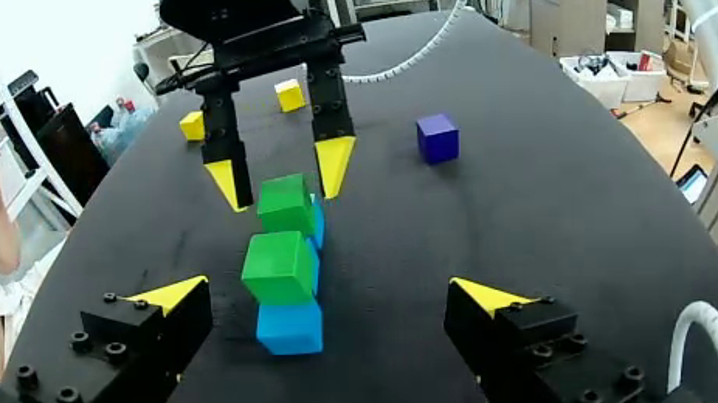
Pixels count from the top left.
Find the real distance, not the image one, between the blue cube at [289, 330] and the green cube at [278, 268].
About 3.7 centimetres
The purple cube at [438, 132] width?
About 3.6 centimetres
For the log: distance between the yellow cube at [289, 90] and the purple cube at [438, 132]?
About 21.8 centimetres
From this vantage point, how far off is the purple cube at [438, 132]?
About 26.3 centimetres
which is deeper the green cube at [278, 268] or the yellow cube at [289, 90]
The yellow cube
